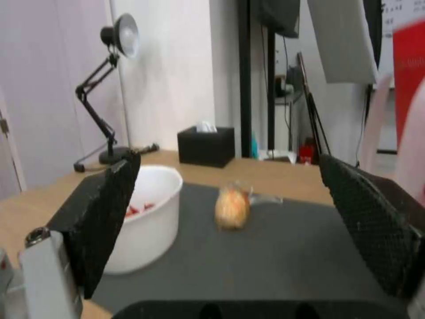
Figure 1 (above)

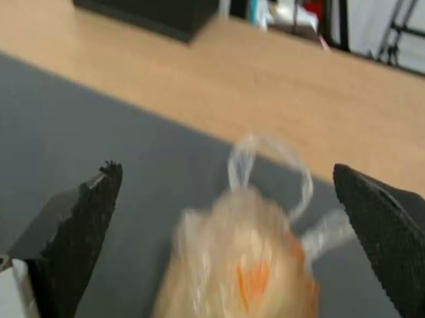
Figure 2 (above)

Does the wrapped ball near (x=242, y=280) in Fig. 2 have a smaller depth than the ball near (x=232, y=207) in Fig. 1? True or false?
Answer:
True
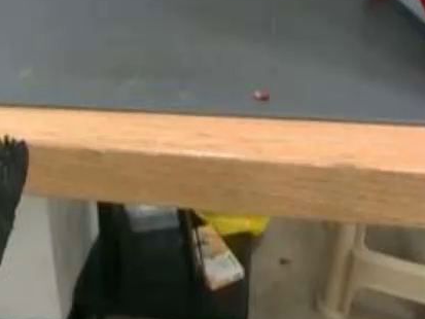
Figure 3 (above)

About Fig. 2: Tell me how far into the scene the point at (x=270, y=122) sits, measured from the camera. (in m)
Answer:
0.28
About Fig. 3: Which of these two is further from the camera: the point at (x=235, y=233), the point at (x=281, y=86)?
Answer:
point at (x=235, y=233)
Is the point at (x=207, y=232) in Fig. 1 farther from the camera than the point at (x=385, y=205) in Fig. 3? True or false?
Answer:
True
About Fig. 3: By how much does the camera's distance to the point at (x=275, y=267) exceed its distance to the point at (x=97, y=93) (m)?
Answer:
1.15
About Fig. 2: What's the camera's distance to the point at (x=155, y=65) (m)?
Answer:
0.33
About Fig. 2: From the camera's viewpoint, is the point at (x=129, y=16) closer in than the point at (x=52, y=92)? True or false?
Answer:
False
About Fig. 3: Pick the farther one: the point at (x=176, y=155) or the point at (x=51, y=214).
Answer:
point at (x=51, y=214)
